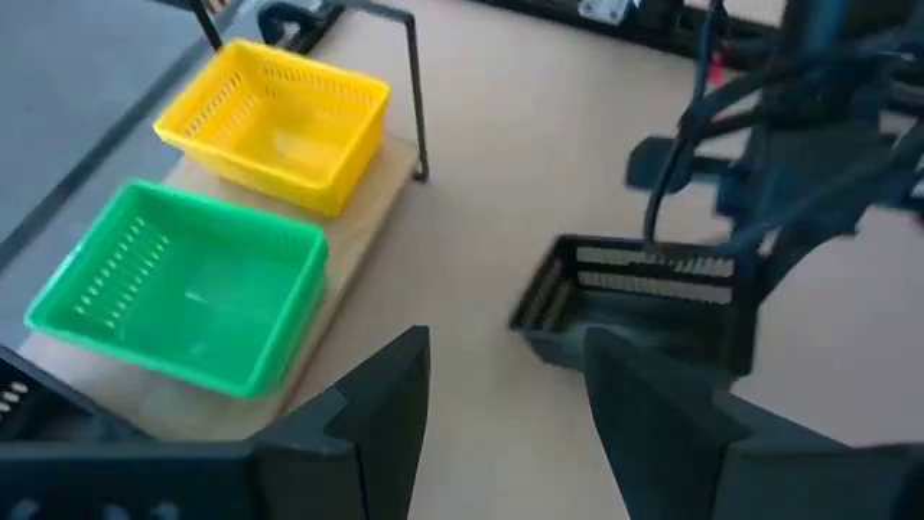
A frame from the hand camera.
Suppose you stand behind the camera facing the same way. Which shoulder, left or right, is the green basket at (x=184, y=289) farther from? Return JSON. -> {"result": "right"}
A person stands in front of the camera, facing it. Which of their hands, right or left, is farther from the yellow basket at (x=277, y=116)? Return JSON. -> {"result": "left"}
